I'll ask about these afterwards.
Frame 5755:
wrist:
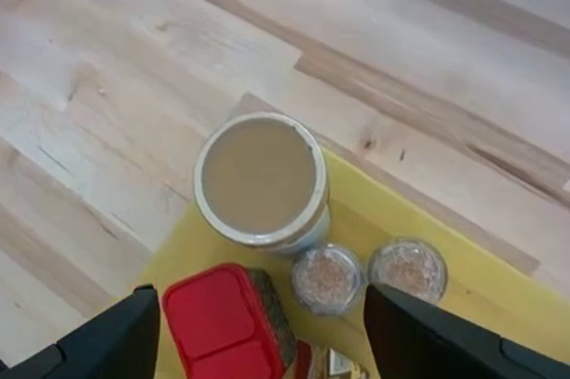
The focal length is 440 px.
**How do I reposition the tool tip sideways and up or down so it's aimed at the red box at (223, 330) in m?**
left by 0.014, down by 0.064

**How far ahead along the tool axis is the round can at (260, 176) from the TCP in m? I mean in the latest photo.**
0.092

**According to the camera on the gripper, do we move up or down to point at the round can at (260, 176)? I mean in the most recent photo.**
up

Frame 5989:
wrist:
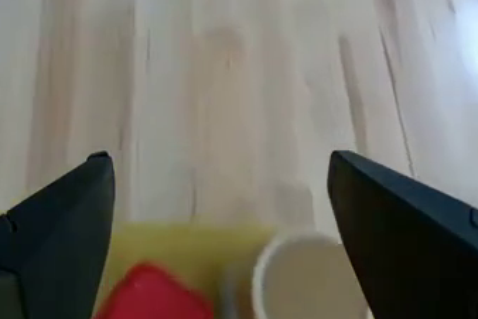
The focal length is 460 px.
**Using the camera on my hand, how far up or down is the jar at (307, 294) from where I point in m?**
down by 0.096

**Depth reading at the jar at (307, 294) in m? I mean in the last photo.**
0.203

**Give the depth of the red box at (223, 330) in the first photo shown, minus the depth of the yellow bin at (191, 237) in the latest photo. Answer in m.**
-0.074

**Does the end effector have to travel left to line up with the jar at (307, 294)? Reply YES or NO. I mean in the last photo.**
NO

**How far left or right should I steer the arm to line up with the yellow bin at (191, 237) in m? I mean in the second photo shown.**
left by 0.009

